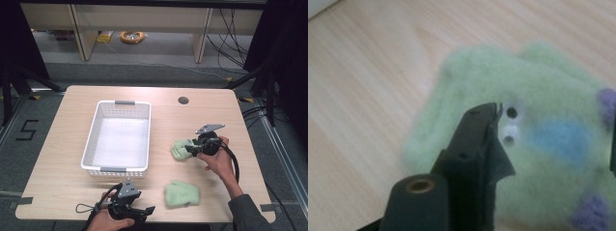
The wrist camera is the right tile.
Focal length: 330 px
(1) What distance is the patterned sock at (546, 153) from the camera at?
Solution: 4.8 inches
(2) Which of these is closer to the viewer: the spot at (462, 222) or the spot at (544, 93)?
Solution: the spot at (462, 222)
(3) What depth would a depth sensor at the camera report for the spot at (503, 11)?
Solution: 7.2 inches
